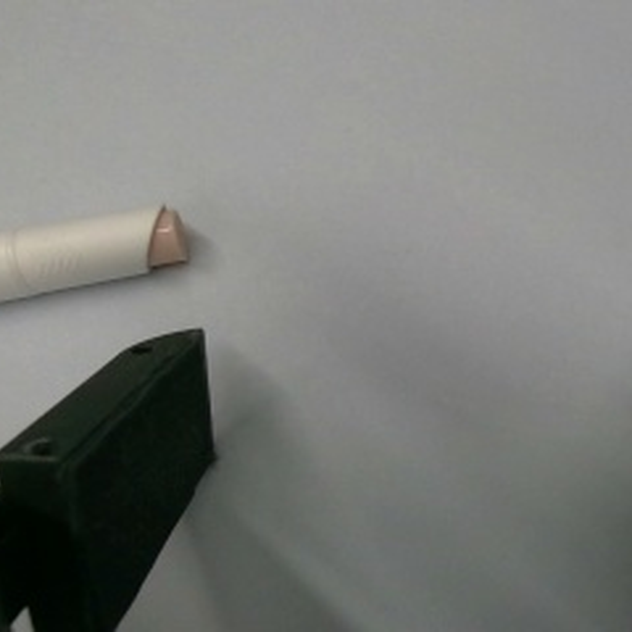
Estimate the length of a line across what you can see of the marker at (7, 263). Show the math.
Real size ≈ 1.2 cm
Edges: (2, 232), (14, 297)
Apparent size = sqrt((14 - 2)^2 + (297 - 232)^2) = 66 px
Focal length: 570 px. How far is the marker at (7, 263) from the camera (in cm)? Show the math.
Depth = focal length * real size / apparent size = 570 * 1.2 / 66 = 10.4 cm
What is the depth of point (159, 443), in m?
0.070
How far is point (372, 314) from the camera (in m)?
0.112
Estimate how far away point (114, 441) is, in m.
0.060
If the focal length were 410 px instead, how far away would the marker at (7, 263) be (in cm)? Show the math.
Depth = focal length * real size / apparent size = 410 * 1.2 / 66 = 7.5 cm
